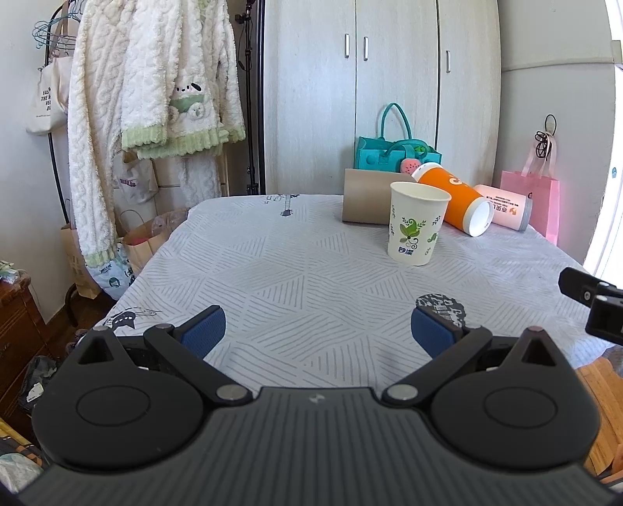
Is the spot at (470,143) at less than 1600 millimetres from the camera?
Yep
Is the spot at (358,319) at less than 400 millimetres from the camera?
Yep
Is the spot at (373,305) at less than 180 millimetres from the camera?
Nope
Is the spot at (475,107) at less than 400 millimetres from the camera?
Nope
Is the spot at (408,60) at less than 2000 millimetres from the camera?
Yep
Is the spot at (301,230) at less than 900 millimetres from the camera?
Yep
